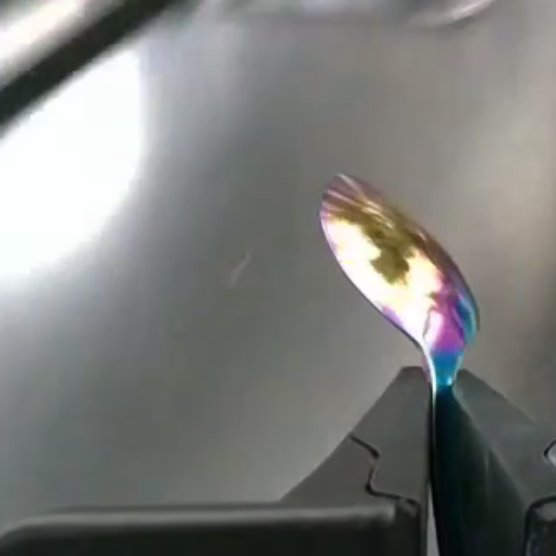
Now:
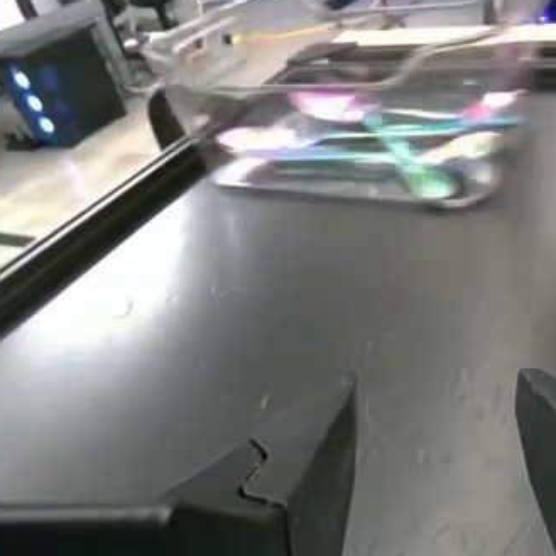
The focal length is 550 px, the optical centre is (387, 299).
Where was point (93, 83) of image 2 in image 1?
out of view
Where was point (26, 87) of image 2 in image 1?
out of view
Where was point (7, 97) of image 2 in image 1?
out of view
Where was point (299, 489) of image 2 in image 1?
on the gripper
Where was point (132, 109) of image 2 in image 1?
out of view
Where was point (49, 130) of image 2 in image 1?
out of view
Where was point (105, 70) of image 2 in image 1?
out of view
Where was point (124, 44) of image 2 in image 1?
out of view
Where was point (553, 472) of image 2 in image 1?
on the gripper
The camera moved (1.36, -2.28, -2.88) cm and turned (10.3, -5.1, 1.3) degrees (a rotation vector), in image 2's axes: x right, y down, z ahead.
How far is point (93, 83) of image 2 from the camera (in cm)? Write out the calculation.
Match in image 1: out of view, so can't triangulate
Estimated depth ≈ 279.5 cm
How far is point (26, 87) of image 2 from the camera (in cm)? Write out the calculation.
Match in image 1: out of view, so can't triangulate
Estimated depth ≈ 254.5 cm
